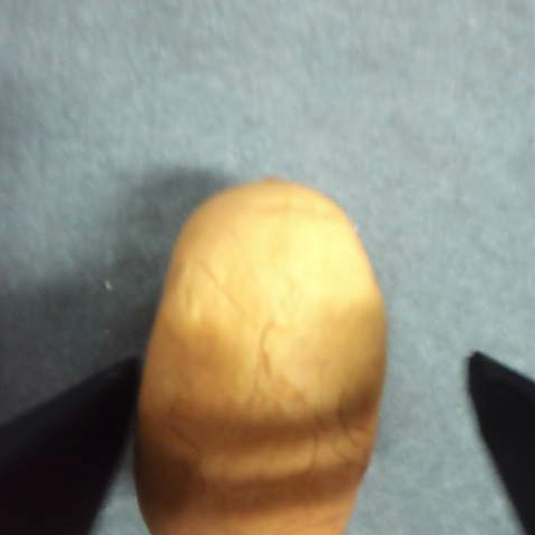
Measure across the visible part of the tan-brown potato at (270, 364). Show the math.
Actual size ≈ 5.1 cm
Endpoints: (150, 347), (382, 380)
Size in the image = √((382 - 150)² + (380 - 347)²) = 234 px
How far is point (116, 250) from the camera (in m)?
0.148
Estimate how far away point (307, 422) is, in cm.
9.9
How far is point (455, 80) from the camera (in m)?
0.168
